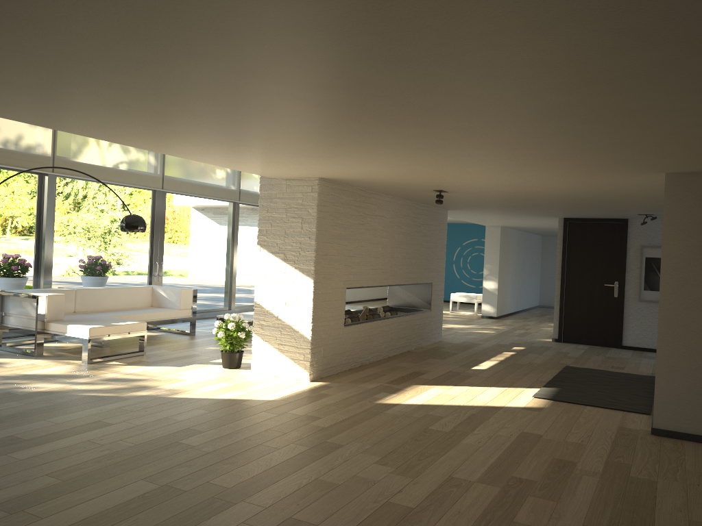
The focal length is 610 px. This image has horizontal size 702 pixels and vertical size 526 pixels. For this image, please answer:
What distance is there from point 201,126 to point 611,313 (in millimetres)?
7582

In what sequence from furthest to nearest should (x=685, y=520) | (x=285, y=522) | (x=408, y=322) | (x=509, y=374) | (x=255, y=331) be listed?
(x=408, y=322), (x=509, y=374), (x=255, y=331), (x=685, y=520), (x=285, y=522)

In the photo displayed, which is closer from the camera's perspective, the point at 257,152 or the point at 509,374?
the point at 257,152

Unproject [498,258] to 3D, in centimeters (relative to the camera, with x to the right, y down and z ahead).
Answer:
(309, 7, 1270)

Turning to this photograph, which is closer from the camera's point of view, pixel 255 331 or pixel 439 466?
pixel 439 466

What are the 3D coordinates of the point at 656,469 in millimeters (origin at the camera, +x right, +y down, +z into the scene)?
(1886, 1325, 3755)

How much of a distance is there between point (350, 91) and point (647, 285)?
305 inches

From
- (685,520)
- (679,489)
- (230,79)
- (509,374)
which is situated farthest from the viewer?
(509,374)

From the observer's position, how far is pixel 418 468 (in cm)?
358

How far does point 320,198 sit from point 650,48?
407cm

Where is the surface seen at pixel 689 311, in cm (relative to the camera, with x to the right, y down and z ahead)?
(246, 41, 442)

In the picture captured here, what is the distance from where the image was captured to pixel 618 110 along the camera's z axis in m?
2.76

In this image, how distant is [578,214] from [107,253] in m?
6.71

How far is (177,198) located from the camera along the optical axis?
32.2ft

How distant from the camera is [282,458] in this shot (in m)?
3.64

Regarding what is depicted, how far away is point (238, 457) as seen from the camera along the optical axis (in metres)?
3.61

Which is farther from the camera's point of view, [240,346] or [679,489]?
[240,346]

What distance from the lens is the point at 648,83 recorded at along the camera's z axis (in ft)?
7.66

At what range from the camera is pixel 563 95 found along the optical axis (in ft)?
8.38

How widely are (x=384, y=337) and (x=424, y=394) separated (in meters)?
1.81

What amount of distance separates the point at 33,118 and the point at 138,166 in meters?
5.59

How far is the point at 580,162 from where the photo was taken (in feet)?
13.9

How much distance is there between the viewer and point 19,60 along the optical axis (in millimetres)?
2416
